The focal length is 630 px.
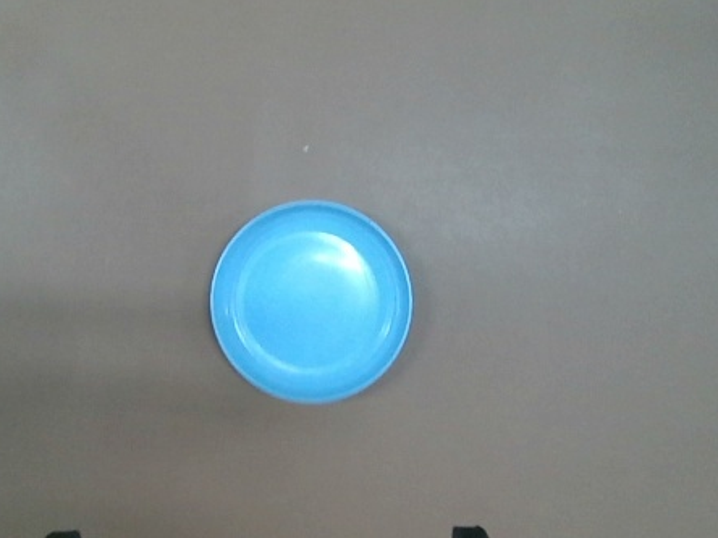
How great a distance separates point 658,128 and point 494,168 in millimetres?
163

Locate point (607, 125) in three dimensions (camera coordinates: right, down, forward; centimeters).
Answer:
(24.1, -13.9, 63.9)

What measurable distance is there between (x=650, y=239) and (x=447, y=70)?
0.860ft

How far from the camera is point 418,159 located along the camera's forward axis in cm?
63.5

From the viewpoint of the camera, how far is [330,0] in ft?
2.061

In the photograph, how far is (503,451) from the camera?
2.121 feet

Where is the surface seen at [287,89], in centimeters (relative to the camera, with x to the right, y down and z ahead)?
(-7.2, -17.7, 62.9)

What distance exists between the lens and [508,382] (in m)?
0.644

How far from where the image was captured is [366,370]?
0.624 m

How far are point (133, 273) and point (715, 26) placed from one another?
2.030 feet

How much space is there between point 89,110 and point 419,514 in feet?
1.763

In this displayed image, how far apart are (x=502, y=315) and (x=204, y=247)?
0.309 meters

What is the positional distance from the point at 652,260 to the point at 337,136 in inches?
13.26

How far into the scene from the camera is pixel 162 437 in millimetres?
636

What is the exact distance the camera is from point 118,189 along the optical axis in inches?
24.70

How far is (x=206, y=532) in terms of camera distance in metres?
0.640

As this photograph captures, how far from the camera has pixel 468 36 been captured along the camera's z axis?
0.633 metres

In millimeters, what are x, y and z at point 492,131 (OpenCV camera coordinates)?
(130, -134, 637)
